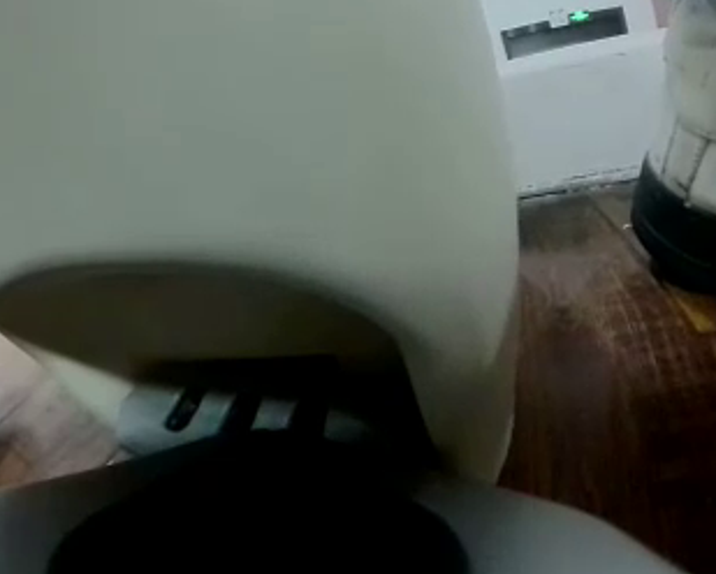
Input: For the log: distance between the spot at (10, 482) and the spot at (1, 440)?
(A) 7.1 cm
(B) 11.1 cm
Output: (A) 7.1 cm
Input: Please compute the straight-line distance between the spot at (35, 380) and the spot at (508, 480).
(A) 15.9 cm
(B) 25.7 cm
(C) 67.0 cm
(D) 41.5 cm
Output: (D) 41.5 cm
Input: Which sits further from the lens, the spot at (35, 403) or the spot at (10, 482)?
(A) the spot at (35, 403)
(B) the spot at (10, 482)
Output: (A) the spot at (35, 403)
Input: How far off is the spot at (35, 380) from whoever took this picture?
(A) 123.5 cm
(B) 57.5 cm
(C) 26.8 cm
(D) 12.5 cm
Output: (C) 26.8 cm
Input: Does the spot at (49, 417) or the spot at (520, 366) sit farther from the camera?
(A) the spot at (49, 417)
(B) the spot at (520, 366)
Output: (A) the spot at (49, 417)
Input: From this vantage point, how far off is the spot at (508, 480)?
(A) 44.9 cm
(B) 6.4 cm
(C) 23.5 cm
(D) 12.3 cm
Output: (D) 12.3 cm
Input: If you stretched a string from the spot at (49, 417) straight to the spot at (520, 366), how long would it be?
(A) 64.6 cm
(B) 125.5 cm
(C) 17.1 cm
(D) 33.2 cm
Output: (D) 33.2 cm
Input: Estimate the distance between the camera and the spot at (1, 440).
(A) 39.2 cm
(B) 4.4 cm
(C) 9.1 cm
(D) 18.8 cm
Output: (D) 18.8 cm
